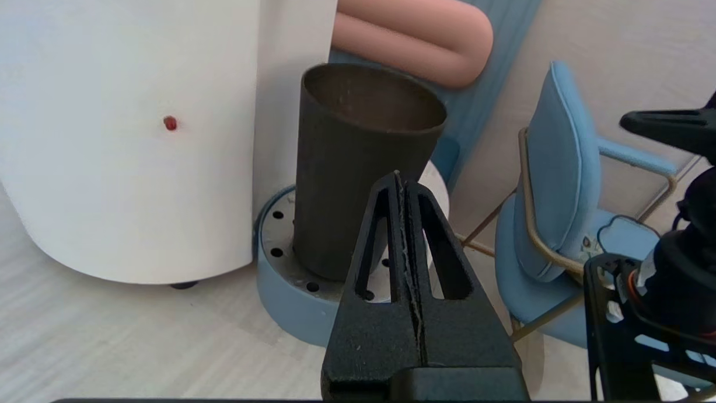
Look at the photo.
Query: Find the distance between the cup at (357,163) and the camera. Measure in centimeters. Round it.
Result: Depth: 18 centimeters.
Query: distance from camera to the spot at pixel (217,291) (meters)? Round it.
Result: The spot at pixel (217,291) sits about 0.27 meters away.
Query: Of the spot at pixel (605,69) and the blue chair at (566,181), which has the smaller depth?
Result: The blue chair at (566,181), I think.
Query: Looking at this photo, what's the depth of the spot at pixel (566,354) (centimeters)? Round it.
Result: The camera is 119 centimeters from the spot at pixel (566,354).
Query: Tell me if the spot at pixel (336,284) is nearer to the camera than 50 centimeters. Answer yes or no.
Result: Yes
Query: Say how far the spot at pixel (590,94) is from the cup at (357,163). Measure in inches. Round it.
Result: ~44 inches
